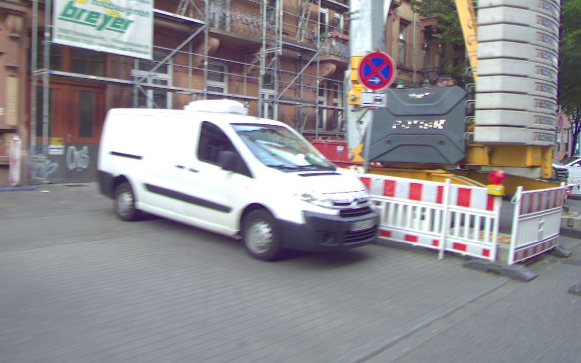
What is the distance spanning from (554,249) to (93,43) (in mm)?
10337

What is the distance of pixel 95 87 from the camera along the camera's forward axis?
13110mm

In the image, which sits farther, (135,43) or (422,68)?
(422,68)

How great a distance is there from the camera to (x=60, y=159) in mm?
12448

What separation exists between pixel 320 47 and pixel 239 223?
47.7ft

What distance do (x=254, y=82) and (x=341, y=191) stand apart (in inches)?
474

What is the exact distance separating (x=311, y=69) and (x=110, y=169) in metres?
13.1

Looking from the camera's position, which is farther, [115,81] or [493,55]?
[115,81]

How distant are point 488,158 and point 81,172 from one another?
32.4 feet

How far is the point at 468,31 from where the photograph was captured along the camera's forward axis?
32.2 ft

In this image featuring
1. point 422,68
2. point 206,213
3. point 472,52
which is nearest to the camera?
point 206,213

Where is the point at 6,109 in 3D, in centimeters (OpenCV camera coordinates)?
(-676, -162, 1087)

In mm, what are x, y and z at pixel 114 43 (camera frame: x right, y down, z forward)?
(-4495, -3403, 12016)

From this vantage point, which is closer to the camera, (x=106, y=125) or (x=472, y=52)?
(x=106, y=125)

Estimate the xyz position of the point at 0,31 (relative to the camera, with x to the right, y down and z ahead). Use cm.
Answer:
(-683, -339, 1062)

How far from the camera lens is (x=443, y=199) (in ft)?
24.5

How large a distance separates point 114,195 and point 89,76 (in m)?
4.61

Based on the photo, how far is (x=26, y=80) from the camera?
11374 mm

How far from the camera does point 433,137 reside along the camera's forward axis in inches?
383

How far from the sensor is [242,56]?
56.5 feet

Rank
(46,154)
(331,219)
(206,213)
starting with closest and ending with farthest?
(331,219), (206,213), (46,154)

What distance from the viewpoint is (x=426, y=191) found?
299 inches

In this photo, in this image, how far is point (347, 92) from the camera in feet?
36.0
